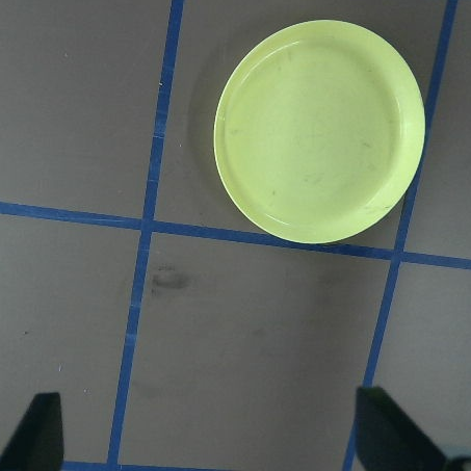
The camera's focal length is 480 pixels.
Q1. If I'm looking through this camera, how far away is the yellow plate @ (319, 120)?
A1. 416 mm.

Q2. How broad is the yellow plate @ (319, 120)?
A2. 183 mm.

